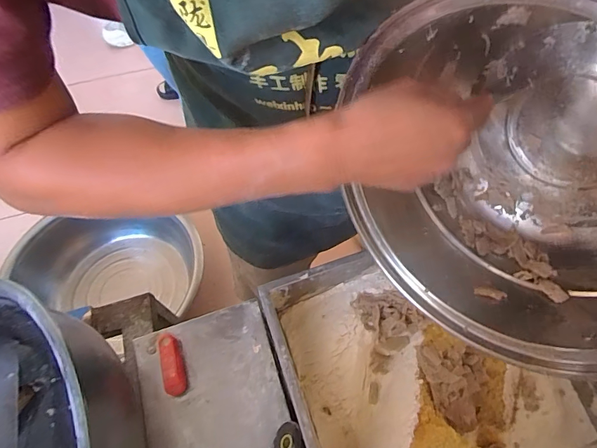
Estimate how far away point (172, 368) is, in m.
0.469
